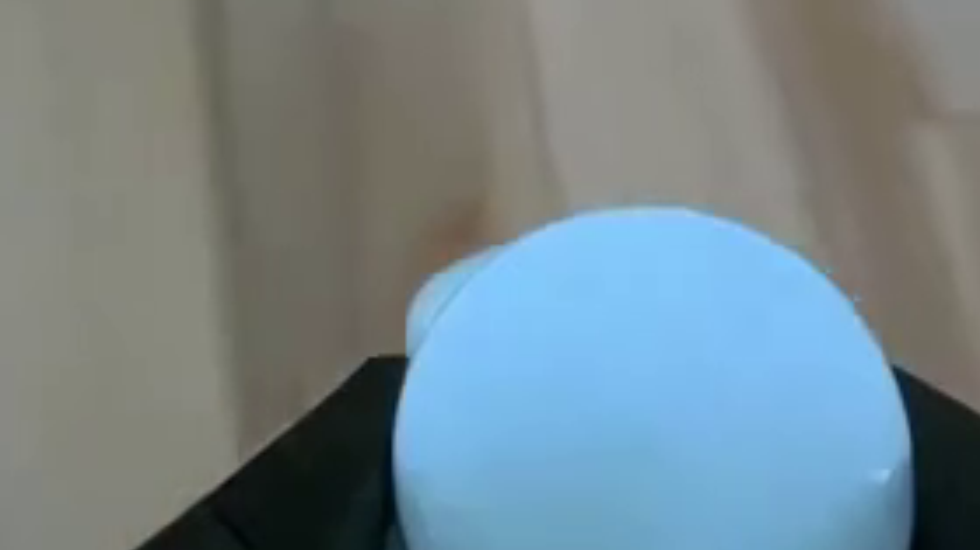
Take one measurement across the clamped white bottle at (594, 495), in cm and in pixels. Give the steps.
Real size ≈ 3.8 cm
Edge pixels: (397, 495), (911, 495)
Size in pixels = 911 - 397 = 514 px
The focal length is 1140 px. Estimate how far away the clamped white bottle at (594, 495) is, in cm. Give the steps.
Depth = focal length × real size / size in pixels = 1140 × 3.8 / 514 = 8.4 cm
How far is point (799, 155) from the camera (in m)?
0.352
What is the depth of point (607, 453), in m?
0.085
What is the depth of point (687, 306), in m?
0.087
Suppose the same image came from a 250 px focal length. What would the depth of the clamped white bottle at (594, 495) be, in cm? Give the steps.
Depth = focal length × real size / size in pixels = 250 × 3.8 / 514 = 1.8 cm
